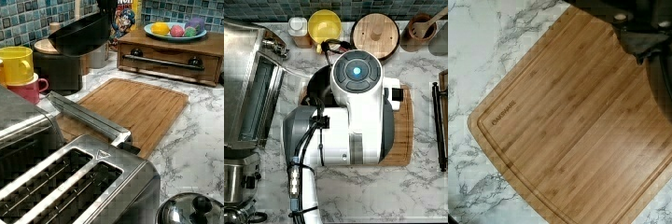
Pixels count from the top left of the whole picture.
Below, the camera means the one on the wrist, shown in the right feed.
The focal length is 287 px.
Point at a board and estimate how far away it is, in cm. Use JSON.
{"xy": [574, 130], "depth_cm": 44.2}
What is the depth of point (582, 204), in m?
0.43
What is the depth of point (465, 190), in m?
0.47
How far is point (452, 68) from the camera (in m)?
0.50
